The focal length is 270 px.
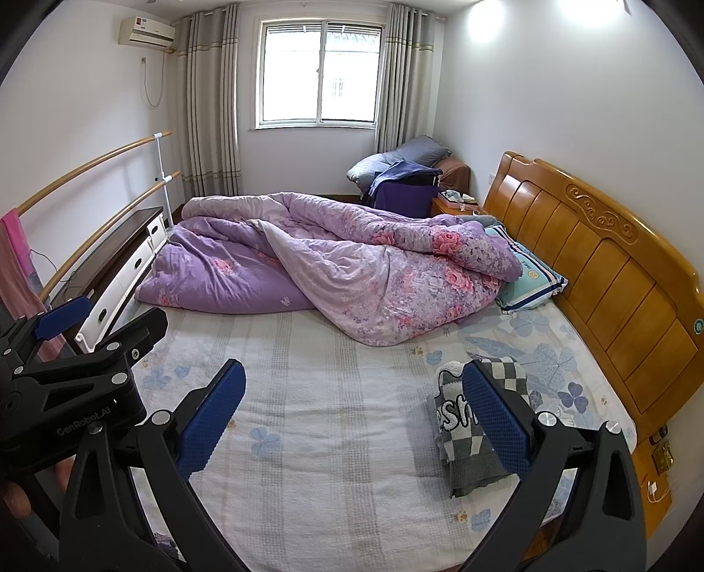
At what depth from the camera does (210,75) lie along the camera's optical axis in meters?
1.976

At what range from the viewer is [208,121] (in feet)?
7.667

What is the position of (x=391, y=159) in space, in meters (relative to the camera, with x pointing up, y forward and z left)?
(1.243, 2.432, -0.399)

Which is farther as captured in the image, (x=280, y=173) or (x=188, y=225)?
(x=280, y=173)

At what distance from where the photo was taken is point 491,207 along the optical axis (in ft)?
5.349

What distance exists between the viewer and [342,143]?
2822mm

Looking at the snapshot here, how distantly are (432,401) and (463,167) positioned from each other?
2.142 m

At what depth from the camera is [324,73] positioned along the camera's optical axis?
2.376 metres

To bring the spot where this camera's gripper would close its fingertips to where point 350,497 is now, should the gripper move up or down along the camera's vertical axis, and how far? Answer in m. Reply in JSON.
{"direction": "down", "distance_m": 0.455}

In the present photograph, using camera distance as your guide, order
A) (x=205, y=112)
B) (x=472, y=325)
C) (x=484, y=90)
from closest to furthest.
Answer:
1. (x=472, y=325)
2. (x=484, y=90)
3. (x=205, y=112)

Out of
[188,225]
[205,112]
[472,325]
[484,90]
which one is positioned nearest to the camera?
[472,325]

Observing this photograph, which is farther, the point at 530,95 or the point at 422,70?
the point at 422,70

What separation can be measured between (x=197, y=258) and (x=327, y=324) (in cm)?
64.7

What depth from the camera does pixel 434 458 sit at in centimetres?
57.6

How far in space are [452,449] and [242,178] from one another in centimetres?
331.6

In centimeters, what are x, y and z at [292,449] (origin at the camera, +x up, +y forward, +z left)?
(-40.8, 58.7, 14.6)

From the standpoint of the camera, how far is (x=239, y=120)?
249.7 cm

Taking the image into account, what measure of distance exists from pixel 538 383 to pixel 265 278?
1082mm

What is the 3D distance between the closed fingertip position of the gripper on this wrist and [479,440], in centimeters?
56.7

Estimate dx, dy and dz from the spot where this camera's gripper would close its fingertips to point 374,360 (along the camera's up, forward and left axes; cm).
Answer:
(-19.6, 71.2, -7.6)

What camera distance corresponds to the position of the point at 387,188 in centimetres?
211.6

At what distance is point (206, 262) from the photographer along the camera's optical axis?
1.029 m

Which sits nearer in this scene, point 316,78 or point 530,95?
point 530,95

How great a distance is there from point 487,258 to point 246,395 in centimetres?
94.1

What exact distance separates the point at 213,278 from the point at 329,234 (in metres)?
0.595

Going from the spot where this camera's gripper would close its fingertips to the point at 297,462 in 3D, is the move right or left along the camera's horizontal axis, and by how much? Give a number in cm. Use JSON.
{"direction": "left", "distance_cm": 13.1}

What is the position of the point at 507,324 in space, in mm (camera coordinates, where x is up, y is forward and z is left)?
(-156, 980, -645)
